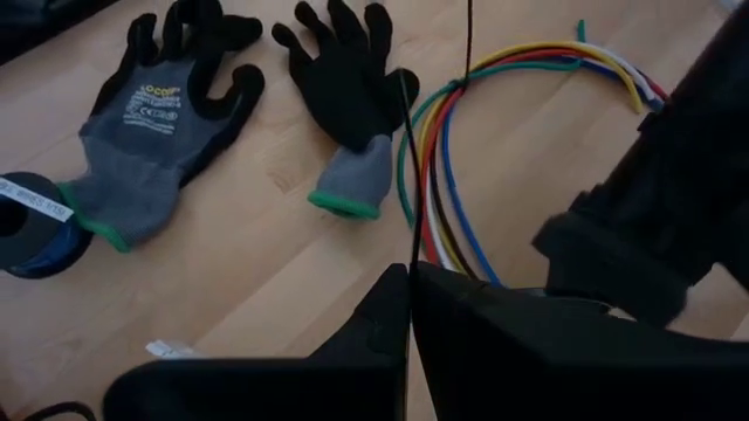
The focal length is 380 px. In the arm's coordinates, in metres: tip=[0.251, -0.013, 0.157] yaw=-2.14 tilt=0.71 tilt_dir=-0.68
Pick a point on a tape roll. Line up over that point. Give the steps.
Tape roll: pixel (28, 222)
Going straight down, the gripper lands at: (368, 324)
Error right in the picture ≈ -0.226 m
Error up in the picture ≈ 0.060 m
Picture right, in the arm's axes = (cos(yaw), sin(yaw)) = (cos(-2.14), sin(-2.14)) = (-0.539, -0.842)
Picture up, in the arm's axes = (-sin(yaw), cos(yaw)) = (0.842, -0.539)
Move = error right × picture right + error up × picture up = -0.226 × (-0.539, -0.842) + 0.060 × (0.842, -0.539) = (0.172, 0.158) m
New position = tip + move = (0.251, -0.013) + (0.172, 0.158) = (0.423, 0.145) m
Distance to move = √(0.172² + 0.158²) = 0.234 m
Lined up before moving (within 0.02 m)? 0.234 ≥ 0.02, so no
